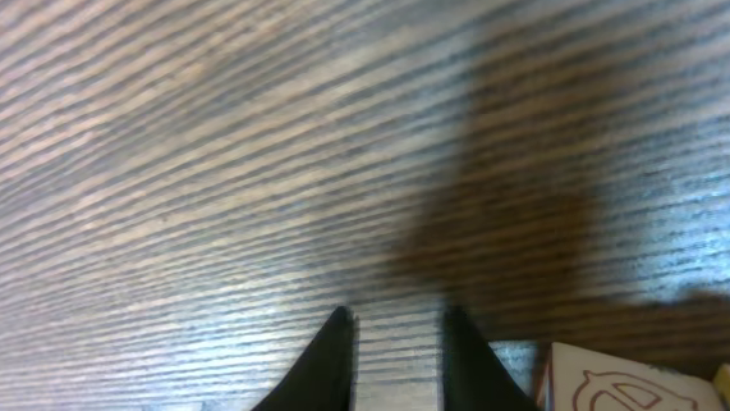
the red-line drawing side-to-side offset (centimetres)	4.6 right
